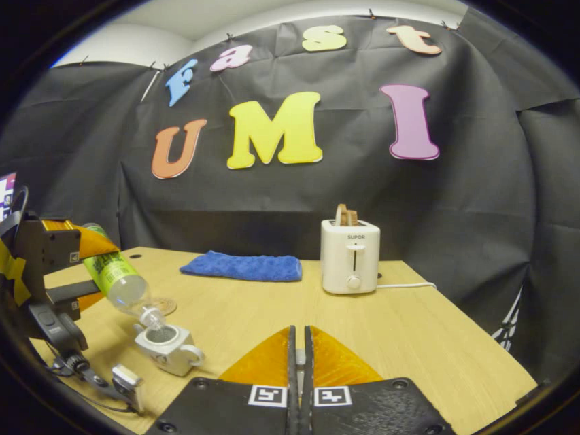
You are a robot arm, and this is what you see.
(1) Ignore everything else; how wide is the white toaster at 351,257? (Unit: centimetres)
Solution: 12.3 cm
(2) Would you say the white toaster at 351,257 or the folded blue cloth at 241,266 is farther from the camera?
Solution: the folded blue cloth
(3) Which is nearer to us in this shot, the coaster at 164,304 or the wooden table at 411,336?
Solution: the wooden table
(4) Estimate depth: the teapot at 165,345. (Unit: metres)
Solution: 0.163 m
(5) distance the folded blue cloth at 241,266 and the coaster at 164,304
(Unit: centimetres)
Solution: 26.6 cm
